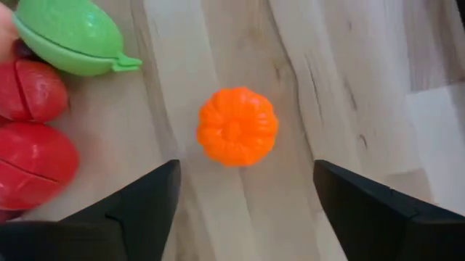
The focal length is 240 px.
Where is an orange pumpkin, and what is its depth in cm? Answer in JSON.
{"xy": [237, 125], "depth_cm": 14.4}
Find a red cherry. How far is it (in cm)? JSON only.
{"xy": [33, 90], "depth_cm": 15.1}
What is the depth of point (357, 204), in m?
0.08
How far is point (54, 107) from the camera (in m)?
0.16
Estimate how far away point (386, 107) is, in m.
0.18
